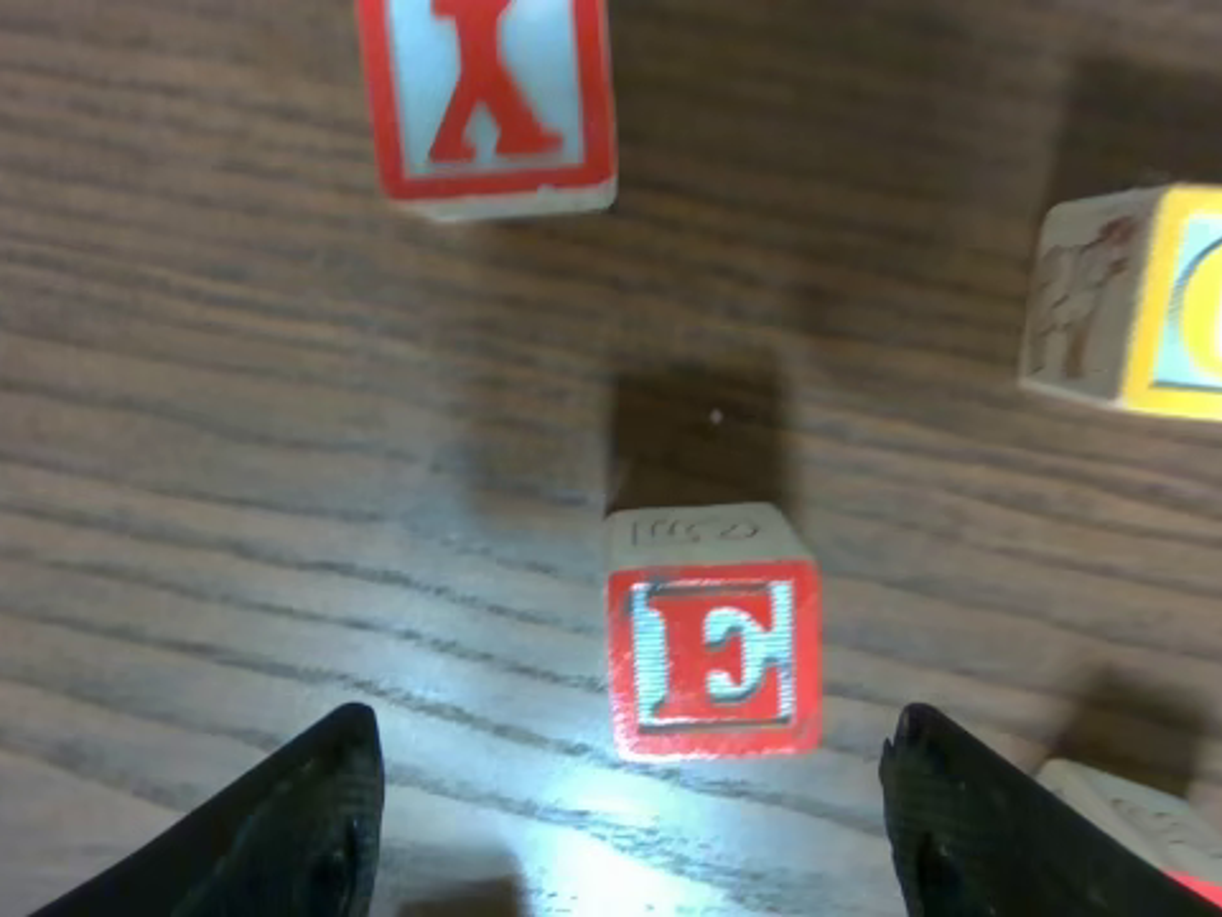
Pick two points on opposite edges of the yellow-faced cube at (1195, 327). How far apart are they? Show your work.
Real size: about 2.9 cm
Edges: (1186, 415), (1211, 187)
Size in the image = sqrt((1211 - 1186)^2 + (415 - 187)^2) = 229 px
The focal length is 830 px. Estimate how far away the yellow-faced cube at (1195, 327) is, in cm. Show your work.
Depth = focal length * real size / size in the image = 830 * 2.9 / 229 = 10.5 cm
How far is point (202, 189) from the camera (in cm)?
13.2
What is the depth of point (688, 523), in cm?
13.4
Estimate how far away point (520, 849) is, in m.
0.157
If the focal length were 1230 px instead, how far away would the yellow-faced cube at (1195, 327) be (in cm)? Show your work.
Depth = focal length * real size / size in the image = 1230 * 2.9 / 229 = 15.6 cm
